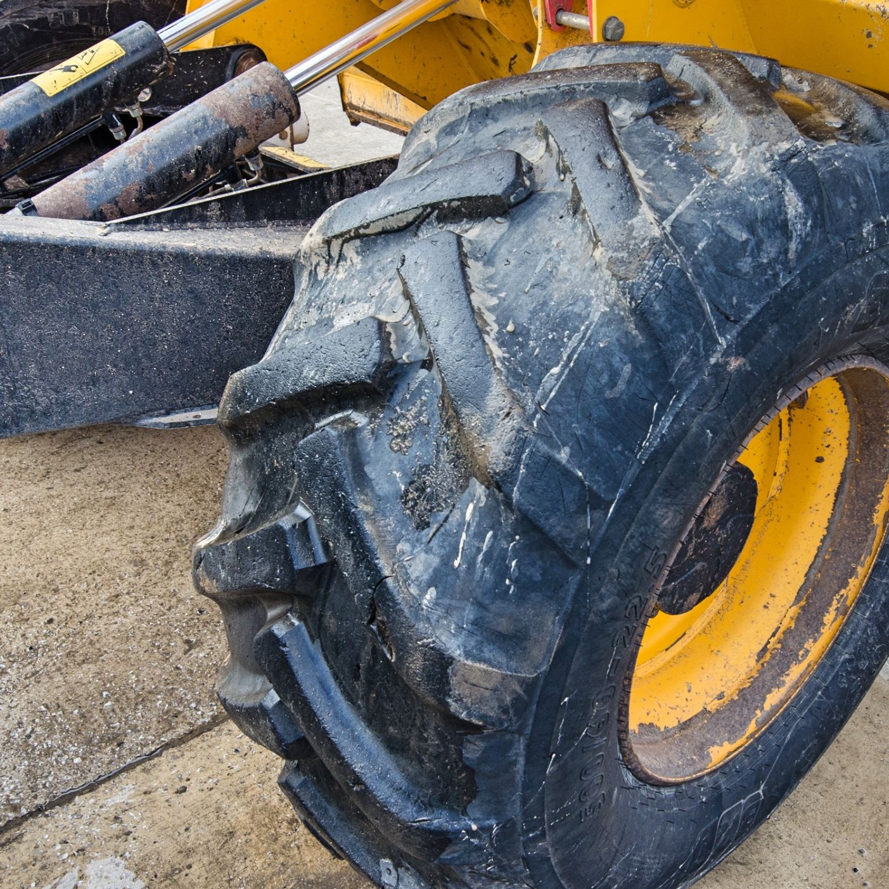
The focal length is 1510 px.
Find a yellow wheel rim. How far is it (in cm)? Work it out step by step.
Location: (775, 574)
Edges: (658, 782), (884, 370)
Span in the image = sqrt((884 - 658)**2 + (782 - 370)**2) = 470 px
Actual span ~ 61.5 cm
Depth = focal length * actual span / span in the image = 1510 * 61.5 / 470 = 197.6 cm
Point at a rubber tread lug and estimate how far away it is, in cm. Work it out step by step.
Location: (350, 743)
Edges: (263, 632), (438, 853)
Span in the image = sqrt((438 - 263)**2 + (853 - 632)**2) = 282 px
Actual span ~ 27.5 cm
Depth = focal length * actual span / span in the image = 1510 * 27.5 / 282 = 147.3 cm
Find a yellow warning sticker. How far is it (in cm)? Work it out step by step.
Location: (79, 67)
Edges: (39, 87), (121, 46)
Span in the image = sqrt((121 - 39)**2 + (87 - 46)**2) = 92 px
Actual span ~ 11.4 cm
Depth = focal length * actual span / span in the image = 1510 * 11.4 / 92 = 187.1 cm
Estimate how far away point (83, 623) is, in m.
2.331
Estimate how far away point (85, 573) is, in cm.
243.3
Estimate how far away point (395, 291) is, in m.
1.444
